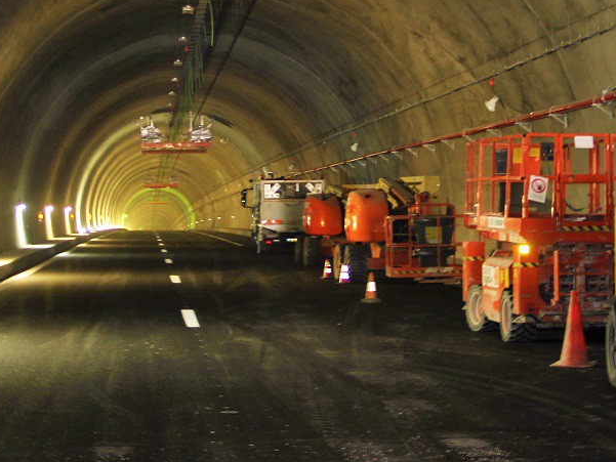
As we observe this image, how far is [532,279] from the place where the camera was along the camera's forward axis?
1411cm

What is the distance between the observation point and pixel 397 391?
10.7 metres

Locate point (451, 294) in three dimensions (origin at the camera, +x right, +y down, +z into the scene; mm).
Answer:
(2648, 1167, 22638)

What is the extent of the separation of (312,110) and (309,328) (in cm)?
2437

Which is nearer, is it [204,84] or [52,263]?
[52,263]

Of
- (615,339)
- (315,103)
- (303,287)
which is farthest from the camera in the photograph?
(315,103)

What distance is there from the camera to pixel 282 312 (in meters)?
18.3

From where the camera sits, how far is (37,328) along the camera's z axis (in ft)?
52.4

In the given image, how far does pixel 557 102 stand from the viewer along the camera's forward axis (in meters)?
20.2

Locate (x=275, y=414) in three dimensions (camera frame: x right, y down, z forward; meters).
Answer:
(-0.25, 1.41, 9.54)

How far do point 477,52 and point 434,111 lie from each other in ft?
15.0

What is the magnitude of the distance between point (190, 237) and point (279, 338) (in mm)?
47777

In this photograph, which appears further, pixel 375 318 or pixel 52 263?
pixel 52 263

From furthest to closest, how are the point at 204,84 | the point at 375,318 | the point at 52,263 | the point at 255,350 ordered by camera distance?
the point at 204,84, the point at 52,263, the point at 375,318, the point at 255,350

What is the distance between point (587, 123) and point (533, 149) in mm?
4928

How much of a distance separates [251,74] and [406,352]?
2786 centimetres

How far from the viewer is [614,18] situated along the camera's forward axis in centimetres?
1671

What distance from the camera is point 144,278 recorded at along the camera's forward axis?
26.3 metres

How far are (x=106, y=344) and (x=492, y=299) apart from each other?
466 cm

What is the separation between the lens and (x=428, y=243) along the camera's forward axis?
78.9ft

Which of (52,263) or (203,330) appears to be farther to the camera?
(52,263)

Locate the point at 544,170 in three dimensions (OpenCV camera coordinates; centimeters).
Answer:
(310, -79, 1594)

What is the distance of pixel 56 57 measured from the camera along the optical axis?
100ft
